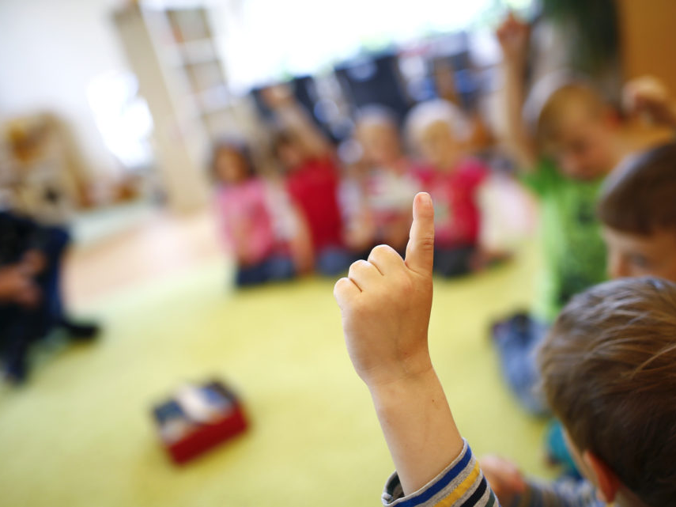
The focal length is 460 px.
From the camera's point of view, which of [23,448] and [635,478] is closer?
[635,478]

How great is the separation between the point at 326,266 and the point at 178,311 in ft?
2.19

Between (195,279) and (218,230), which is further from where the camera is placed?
(218,230)

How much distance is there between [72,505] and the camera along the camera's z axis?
3.24ft

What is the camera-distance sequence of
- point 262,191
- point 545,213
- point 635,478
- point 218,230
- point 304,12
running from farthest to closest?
point 304,12 > point 218,230 > point 262,191 > point 545,213 > point 635,478

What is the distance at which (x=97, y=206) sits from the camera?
5.17 meters

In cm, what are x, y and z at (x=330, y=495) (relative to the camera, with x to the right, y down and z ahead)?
(-1, 34, 66)

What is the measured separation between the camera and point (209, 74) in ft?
12.9

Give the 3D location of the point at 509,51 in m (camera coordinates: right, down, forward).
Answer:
(0.36, -0.42, 0.95)

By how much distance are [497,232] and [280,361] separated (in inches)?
44.2

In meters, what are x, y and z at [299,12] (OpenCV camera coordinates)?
(-0.34, -2.14, 4.15)

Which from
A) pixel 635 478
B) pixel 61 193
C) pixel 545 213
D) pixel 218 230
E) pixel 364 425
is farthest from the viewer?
pixel 61 193

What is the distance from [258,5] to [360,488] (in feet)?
15.1

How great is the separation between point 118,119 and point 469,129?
3.69 meters

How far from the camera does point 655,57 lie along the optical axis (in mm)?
2783

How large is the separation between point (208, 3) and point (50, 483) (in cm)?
387

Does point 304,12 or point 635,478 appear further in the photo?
point 304,12

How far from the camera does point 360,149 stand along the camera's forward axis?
6.65 feet

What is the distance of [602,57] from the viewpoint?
2967 millimetres

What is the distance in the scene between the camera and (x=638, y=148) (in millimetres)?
2367

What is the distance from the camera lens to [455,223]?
1820 millimetres

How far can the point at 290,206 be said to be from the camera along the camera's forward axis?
225 centimetres

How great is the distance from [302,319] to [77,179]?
480 centimetres
